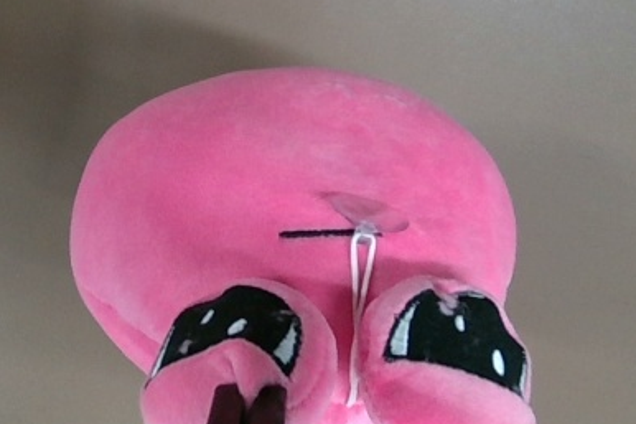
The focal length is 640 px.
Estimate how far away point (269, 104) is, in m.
0.246
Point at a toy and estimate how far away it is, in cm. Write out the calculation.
Position in the image: (300, 230)
Endpoints: (72, 237), (505, 290)
Apparent size = √((505 − 72)² + (290 − 237)²) = 436 px
Real size ≈ 16.6 cm
Distance = focal length × real size / apparent size = 640 × 16.6 / 436 = 24.4 cm
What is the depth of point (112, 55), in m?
0.511
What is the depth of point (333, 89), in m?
0.250
